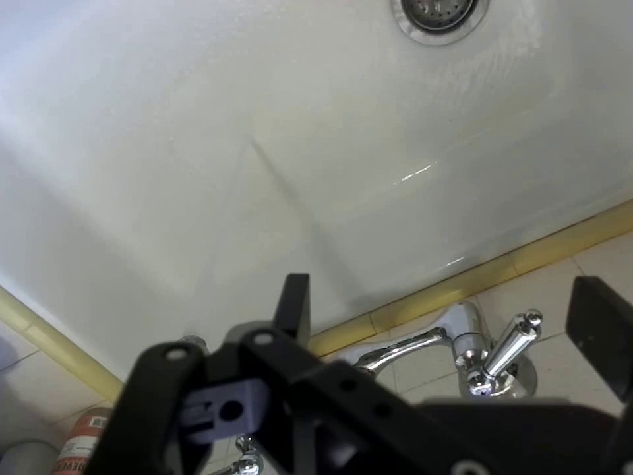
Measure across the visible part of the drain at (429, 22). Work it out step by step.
Real size ≈ 9.2 cm
Endpoints: (397, 22), (479, 22)
Size in the image = 479 − 397 = 82 px
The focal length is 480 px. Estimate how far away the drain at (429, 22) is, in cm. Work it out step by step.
Distance = focal length × real size ÷ size in the image = 480 × 9.2 ÷ 82 = 53.9 cm
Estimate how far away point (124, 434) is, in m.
0.084
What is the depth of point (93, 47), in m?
0.548
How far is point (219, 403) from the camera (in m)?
0.113
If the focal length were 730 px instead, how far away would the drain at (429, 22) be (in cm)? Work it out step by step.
Distance = focal length × real size ÷ size in the image = 730 × 9.2 ÷ 82 = 81.9 cm
